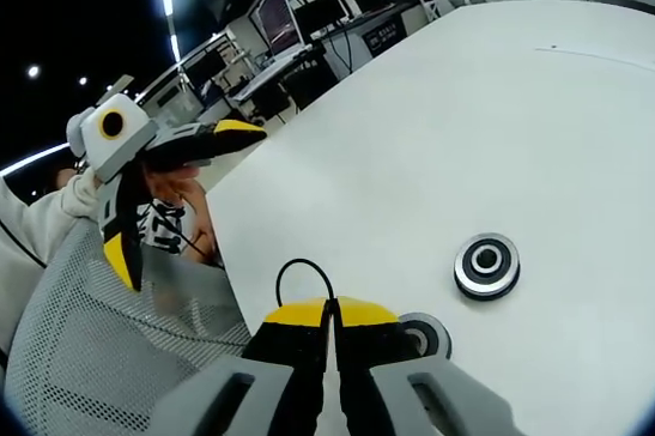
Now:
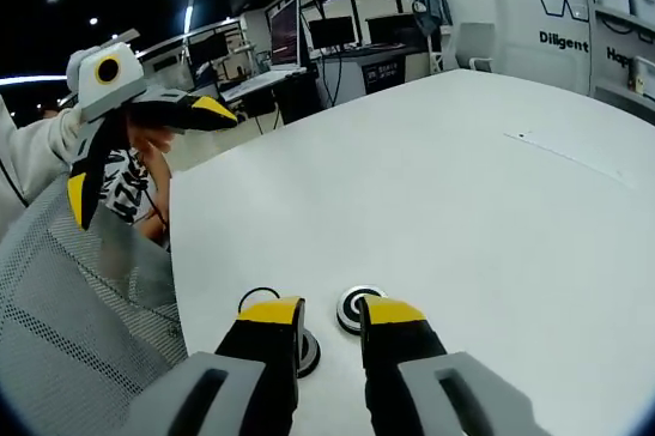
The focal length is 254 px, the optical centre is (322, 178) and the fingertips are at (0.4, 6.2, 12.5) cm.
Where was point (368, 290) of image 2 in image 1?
[489, 240]
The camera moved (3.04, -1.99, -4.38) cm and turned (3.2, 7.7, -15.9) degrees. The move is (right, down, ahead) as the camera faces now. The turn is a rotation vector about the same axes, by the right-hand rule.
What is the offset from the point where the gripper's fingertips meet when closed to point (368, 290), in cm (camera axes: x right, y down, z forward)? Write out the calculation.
Same point in image 1: (489, 240)
Lens distortion: too large to triangulate
Depth ≈ 18.5 cm
Right of the camera ≈ 3.6 cm
Down from the camera ≈ 8.9 cm
From the fingertips = (right, down, depth) − fingertips = (3.6, 8.9, 18.5) − (0.4, 6.2, 12.5) = (3.2, 2.7, 6.0) cm
Between the fingers? no
